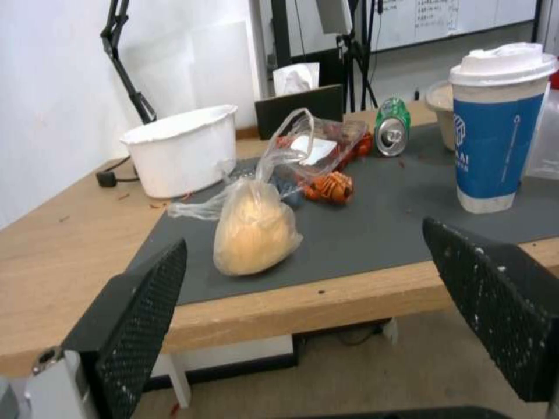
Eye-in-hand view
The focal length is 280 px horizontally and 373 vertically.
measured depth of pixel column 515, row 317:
7cm
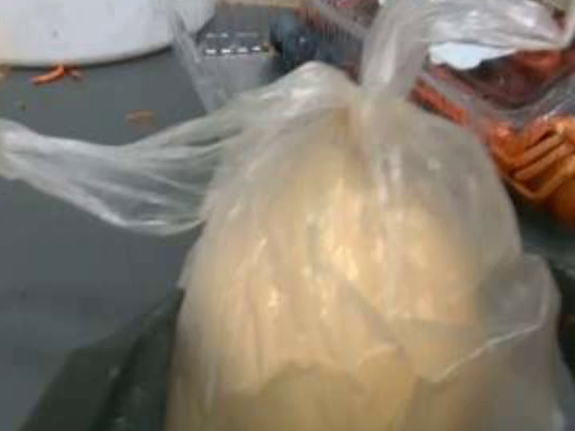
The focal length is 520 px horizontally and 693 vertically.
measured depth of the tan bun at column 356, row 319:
9cm
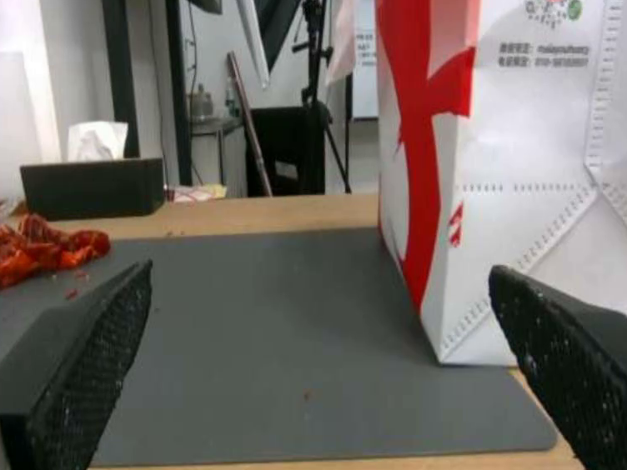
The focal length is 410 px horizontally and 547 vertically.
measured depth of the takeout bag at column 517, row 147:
26cm
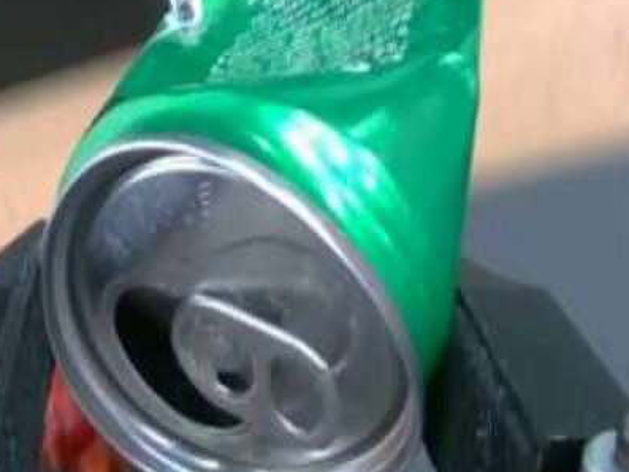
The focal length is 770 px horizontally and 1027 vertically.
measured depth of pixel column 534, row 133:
29cm
